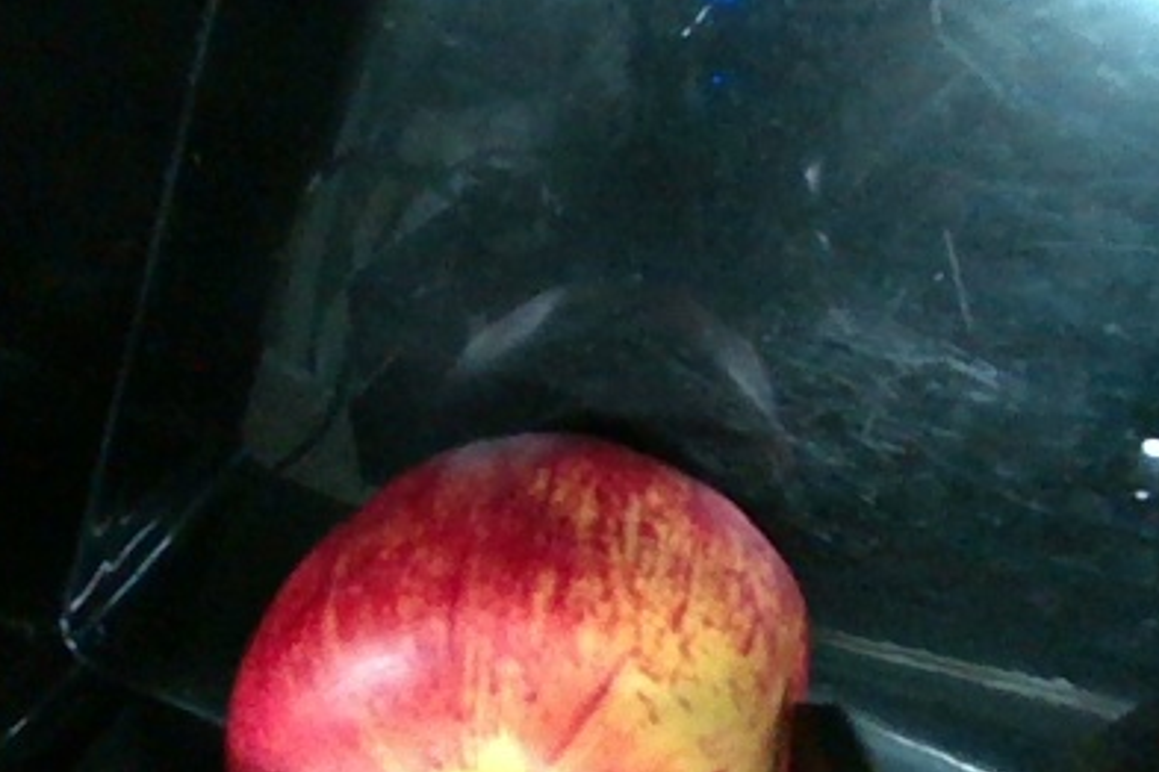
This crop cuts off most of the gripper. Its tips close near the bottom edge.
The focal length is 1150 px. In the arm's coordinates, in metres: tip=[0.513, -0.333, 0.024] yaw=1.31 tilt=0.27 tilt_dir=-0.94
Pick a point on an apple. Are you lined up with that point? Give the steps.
Apple: pixel (514, 693)
Spot straight below the gripper: (462, 768)
Offset right in the image ≈ 0.015 m
Offset up in the image ≈ 0.038 m
Image right, in the arm's axes = (cos(yaw), sin(yaw)) = (cos(1.31), sin(1.31)) = (0.258, 0.966)
Image up, in the arm's axes = (-sin(yaw), cos(yaw)) = (-0.966, 0.258)
Move = offset right * image right + offset up * image up = 0.015 * (0.258, 0.966) + 0.038 * (-0.966, 0.258) = (-0.033, 0.024) m
Goal = tip + move = (0.513, -0.333) + (-0.033, 0.024) = (0.480, -0.309) m
Length of the move = sqrt((-0.033)^2 + 0.024^2) = 0.041 m
Lined up (within 0.02 m)? 0.041 >= 0.02, so no
